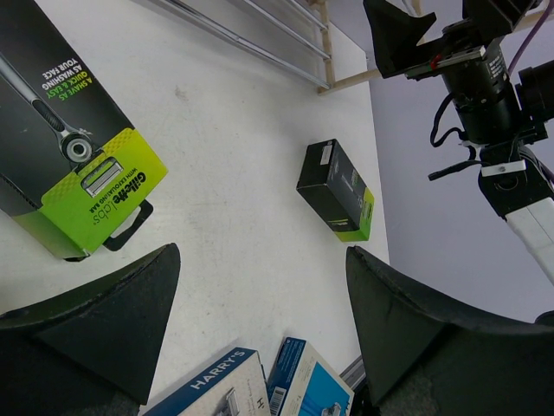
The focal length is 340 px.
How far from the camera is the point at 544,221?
36.6cm

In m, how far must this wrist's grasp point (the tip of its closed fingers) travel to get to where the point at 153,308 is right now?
0.05

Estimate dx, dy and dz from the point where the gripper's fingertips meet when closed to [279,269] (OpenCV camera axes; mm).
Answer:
(11, 66, 345)

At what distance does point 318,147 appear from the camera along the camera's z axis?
0.58 m

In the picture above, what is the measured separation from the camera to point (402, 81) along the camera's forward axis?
2.913 feet

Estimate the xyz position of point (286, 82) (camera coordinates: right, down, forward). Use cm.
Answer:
(1.9, -21.3, 56.1)

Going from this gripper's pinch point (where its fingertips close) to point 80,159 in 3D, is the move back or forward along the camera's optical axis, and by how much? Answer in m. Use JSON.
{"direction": "forward", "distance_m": 0.087}

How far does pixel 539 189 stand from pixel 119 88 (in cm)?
44.0

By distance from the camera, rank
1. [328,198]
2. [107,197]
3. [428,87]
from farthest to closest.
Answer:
[428,87] > [328,198] > [107,197]

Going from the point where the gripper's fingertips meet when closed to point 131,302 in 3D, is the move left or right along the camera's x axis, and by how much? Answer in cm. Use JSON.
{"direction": "left", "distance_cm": 3.7}

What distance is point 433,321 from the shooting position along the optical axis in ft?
0.23

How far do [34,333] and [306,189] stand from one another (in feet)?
1.63

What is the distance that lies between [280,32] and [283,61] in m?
0.07

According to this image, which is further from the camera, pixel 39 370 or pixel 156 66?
pixel 156 66

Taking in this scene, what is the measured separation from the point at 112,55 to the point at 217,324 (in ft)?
0.98

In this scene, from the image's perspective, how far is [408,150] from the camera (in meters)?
0.89

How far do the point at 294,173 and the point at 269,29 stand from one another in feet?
0.76

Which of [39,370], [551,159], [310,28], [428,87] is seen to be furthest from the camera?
[428,87]

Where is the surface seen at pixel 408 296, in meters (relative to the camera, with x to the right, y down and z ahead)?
(0.035, 0.022, 0.089)

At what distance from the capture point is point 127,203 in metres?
0.26

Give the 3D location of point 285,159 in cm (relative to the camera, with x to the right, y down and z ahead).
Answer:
(1.6, -8.1, 53.4)

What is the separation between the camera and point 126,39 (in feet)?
1.09

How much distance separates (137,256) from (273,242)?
0.701 feet

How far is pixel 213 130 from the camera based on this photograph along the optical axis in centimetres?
41.6

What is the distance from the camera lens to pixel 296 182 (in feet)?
1.82

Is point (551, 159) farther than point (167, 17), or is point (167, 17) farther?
point (551, 159)

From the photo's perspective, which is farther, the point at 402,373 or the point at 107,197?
the point at 107,197
